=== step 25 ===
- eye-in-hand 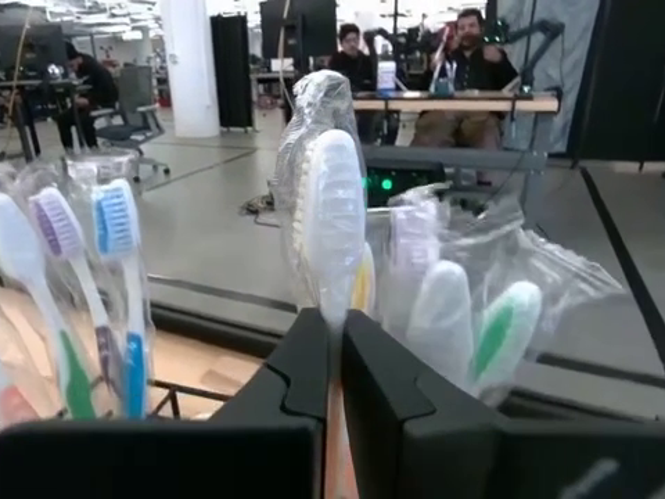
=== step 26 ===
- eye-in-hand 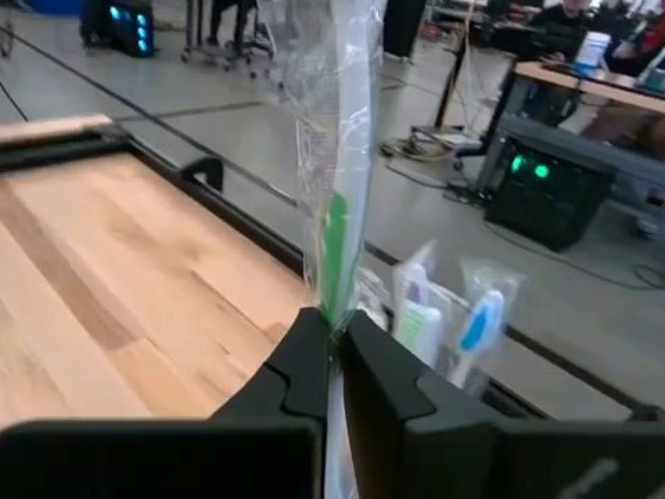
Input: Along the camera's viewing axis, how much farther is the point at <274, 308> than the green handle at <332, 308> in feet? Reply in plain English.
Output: 1.2 feet.
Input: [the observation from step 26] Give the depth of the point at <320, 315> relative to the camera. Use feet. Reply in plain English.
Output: 0.3 feet from the camera.
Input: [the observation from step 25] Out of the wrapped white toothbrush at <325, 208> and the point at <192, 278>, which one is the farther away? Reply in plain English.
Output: The point at <192, 278> is further.
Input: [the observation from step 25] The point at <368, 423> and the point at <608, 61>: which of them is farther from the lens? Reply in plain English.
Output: The point at <608, 61> is the farther one.
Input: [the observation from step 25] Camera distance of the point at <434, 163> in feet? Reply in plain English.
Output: Somewhere near 9.0 feet.
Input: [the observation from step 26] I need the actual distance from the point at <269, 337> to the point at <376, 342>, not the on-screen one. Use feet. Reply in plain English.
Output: roughly 1.2 feet
